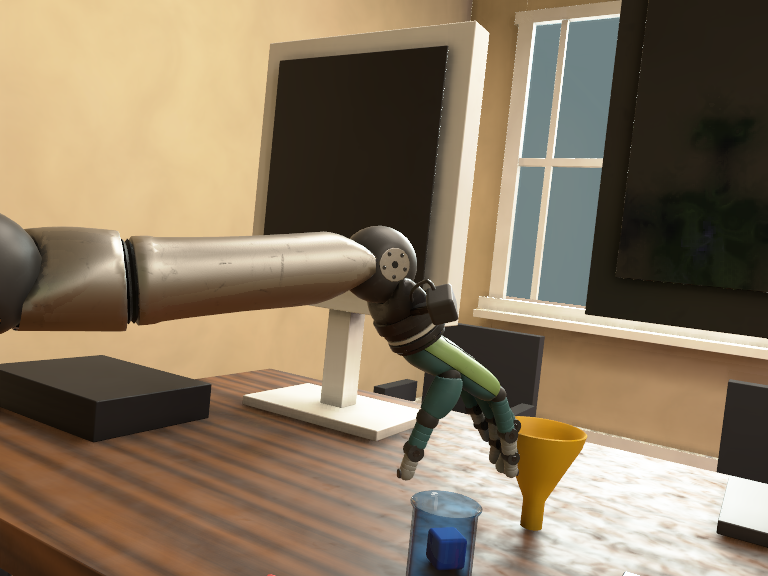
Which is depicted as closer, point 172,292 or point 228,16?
point 172,292

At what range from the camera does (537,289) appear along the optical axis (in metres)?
4.148

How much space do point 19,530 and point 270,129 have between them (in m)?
0.845

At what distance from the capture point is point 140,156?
232.5 cm

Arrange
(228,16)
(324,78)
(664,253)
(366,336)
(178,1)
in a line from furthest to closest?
(366,336) → (228,16) → (178,1) → (324,78) → (664,253)

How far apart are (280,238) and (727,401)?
5.150 feet

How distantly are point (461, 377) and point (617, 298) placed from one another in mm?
419

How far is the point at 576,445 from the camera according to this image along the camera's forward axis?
2.403 ft

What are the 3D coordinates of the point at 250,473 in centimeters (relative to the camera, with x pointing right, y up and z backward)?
(-17.8, -24.7, -85.9)

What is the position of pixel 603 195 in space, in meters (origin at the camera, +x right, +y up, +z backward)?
(0.325, 0.137, -0.953)

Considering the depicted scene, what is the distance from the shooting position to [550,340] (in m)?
4.142

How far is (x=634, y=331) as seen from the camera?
367.1 cm

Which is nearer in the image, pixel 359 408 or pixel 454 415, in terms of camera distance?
pixel 359 408

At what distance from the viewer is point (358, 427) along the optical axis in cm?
107.6

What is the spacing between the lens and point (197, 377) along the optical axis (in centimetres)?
267.9

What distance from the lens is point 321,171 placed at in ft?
3.880

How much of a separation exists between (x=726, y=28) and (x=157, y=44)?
2021 mm

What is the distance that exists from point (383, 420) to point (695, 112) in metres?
0.683

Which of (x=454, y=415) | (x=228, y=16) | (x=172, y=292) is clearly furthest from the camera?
(x=228, y=16)

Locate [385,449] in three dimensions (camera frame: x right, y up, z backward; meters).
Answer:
(0.002, -0.258, -1.028)

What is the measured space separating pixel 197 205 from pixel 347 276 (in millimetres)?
2157

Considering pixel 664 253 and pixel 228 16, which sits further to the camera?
pixel 228 16

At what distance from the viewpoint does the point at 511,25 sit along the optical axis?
4304 mm
